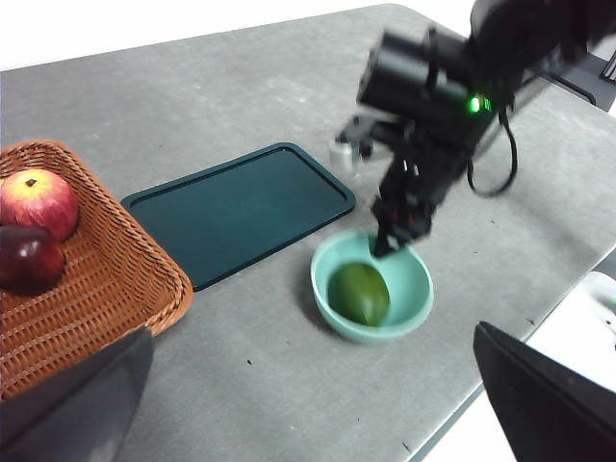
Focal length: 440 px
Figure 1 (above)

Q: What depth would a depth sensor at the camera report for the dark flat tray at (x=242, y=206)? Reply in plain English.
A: The distance from the camera to the dark flat tray at (x=242, y=206) is 21.8 inches.
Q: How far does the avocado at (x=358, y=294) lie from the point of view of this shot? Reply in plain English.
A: The avocado at (x=358, y=294) appears at a camera distance of 17.1 inches.
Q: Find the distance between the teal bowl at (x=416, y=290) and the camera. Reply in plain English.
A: Relative to the camera, the teal bowl at (x=416, y=290) sits at a depth of 17.7 inches.
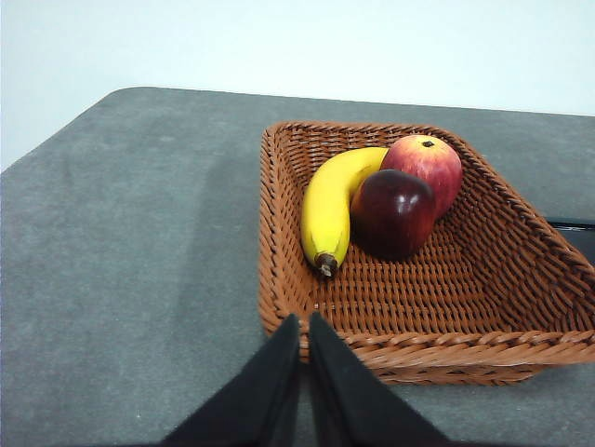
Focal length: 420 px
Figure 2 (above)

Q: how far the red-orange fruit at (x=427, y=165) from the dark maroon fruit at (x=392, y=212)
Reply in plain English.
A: The segment joining the red-orange fruit at (x=427, y=165) and the dark maroon fruit at (x=392, y=212) has a length of 2.5 inches.
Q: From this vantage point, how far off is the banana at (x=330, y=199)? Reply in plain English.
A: The banana at (x=330, y=199) sits 12.6 inches from the camera.
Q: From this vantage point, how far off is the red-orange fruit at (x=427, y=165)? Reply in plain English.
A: The camera sees the red-orange fruit at (x=427, y=165) at a depth of 13.3 inches.
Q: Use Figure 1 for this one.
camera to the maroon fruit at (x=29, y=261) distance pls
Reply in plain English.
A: Looking through the camera, the maroon fruit at (x=29, y=261) is about 15.3 inches away.
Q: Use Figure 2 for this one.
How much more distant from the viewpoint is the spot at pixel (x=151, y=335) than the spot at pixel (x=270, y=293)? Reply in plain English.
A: Behind the spot at pixel (x=270, y=293), at a greater camera distance, sits the spot at pixel (x=151, y=335), by 2.1 inches.
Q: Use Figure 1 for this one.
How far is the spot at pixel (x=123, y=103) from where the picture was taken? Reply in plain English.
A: The spot at pixel (x=123, y=103) sits 26.5 inches from the camera.
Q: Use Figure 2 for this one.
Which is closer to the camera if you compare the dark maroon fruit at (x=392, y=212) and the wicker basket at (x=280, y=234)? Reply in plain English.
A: Measured from the camera, the closer of the dark maroon fruit at (x=392, y=212) and the wicker basket at (x=280, y=234) is the wicker basket.
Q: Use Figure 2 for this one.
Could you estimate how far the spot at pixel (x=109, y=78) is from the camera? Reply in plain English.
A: The photo places the spot at pixel (x=109, y=78) at a depth of 27.0 inches.
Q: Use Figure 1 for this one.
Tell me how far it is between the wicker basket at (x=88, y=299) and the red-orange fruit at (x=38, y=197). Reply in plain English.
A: The actual distance between the wicker basket at (x=88, y=299) and the red-orange fruit at (x=38, y=197) is close to 4.3 inches.
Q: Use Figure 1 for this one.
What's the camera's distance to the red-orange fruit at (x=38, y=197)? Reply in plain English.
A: The red-orange fruit at (x=38, y=197) has a depth from the camera of 16.5 inches.
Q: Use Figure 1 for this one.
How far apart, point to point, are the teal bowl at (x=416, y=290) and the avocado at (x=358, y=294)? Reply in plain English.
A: The Euclidean distance from the teal bowl at (x=416, y=290) to the avocado at (x=358, y=294) measures 2.5 inches.
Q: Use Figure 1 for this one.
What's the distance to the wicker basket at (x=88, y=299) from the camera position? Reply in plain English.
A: The camera depth at the wicker basket at (x=88, y=299) is 16.7 inches.
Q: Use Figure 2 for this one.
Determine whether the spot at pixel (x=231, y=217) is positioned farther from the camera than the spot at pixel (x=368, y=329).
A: Yes
